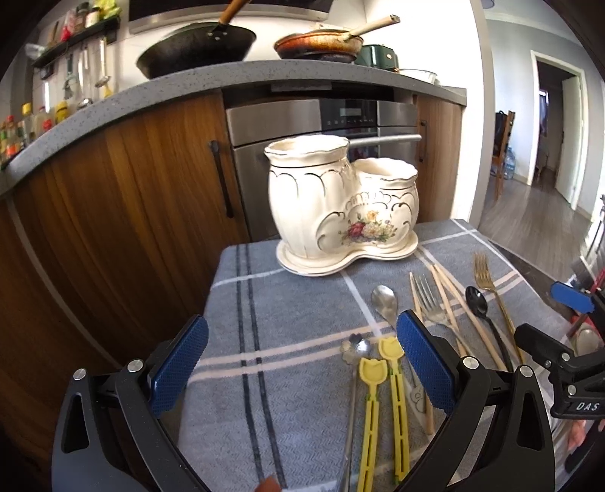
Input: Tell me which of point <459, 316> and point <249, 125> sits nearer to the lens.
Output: Point <459, 316>.
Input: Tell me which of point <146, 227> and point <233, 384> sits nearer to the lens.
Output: Point <233, 384>.
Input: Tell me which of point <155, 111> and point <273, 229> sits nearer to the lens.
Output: Point <155, 111>.
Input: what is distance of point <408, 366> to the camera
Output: Roughly 6.7 inches.
